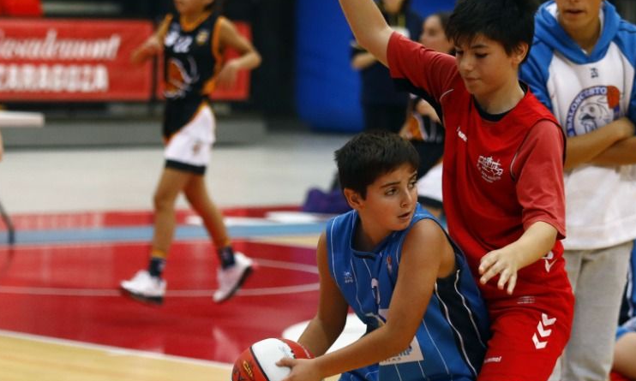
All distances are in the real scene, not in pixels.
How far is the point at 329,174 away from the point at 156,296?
29.9ft

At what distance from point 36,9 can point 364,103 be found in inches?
334

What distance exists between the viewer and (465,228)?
5.41m

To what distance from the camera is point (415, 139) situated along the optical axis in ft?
42.5

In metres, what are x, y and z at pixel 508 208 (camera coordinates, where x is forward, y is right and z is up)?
(5.34, 0.50, -0.05)

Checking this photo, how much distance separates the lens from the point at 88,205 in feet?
56.5

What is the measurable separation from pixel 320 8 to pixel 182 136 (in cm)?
1385

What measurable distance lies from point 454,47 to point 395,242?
1.84 ft

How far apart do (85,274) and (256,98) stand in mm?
14267

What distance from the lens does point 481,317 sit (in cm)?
534

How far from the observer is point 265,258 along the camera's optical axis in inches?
557

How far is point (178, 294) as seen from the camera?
12.5m

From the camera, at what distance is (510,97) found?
5.32 meters

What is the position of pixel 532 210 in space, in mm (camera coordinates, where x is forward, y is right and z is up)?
(5131, 546, -50)

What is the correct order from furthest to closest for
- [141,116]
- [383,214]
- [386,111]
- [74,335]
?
[141,116] > [386,111] > [74,335] > [383,214]

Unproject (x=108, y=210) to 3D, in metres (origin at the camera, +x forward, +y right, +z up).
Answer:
(16.92, -1.74, -0.17)

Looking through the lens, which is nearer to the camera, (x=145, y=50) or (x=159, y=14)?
(x=145, y=50)

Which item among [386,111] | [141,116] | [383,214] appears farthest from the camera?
[141,116]

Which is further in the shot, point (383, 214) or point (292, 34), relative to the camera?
point (292, 34)

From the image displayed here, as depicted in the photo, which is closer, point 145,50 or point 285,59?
point 145,50

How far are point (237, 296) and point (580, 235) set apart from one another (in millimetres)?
6169

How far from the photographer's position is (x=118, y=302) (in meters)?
12.1

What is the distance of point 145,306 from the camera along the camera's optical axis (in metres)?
12.1
